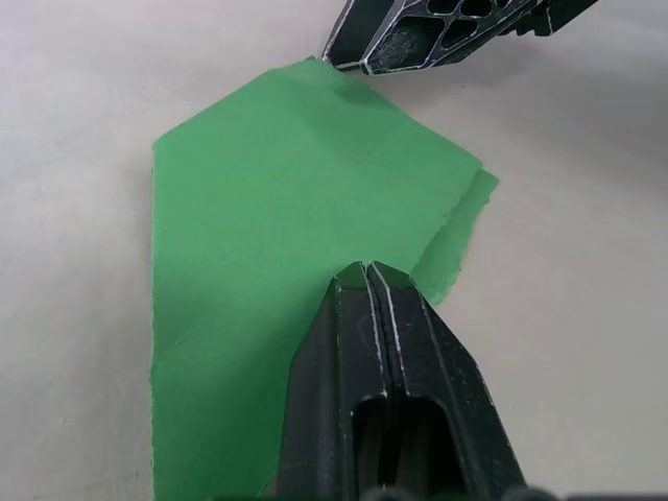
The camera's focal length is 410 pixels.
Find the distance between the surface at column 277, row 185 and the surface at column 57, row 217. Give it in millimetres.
66
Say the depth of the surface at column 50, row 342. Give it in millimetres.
99
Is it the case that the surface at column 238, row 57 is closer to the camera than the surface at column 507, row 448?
no
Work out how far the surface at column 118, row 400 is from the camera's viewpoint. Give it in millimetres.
90
